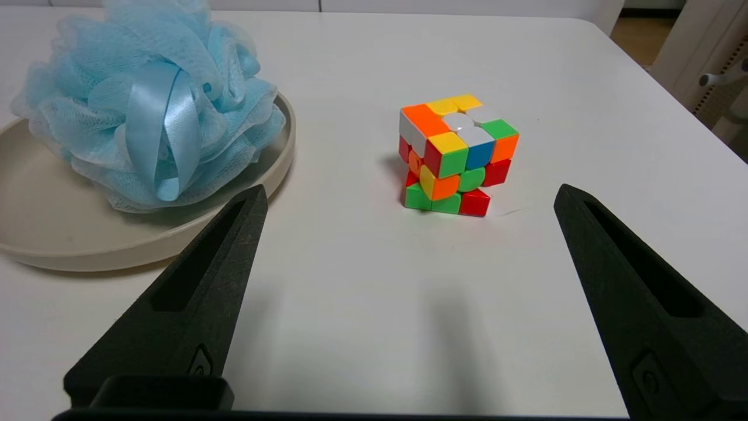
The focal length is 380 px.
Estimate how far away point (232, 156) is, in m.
0.23
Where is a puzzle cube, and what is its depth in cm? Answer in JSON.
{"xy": [458, 139], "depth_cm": 23.2}
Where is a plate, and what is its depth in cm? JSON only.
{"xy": [66, 233], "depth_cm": 24.0}
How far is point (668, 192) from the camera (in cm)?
29.0
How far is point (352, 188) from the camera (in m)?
0.28
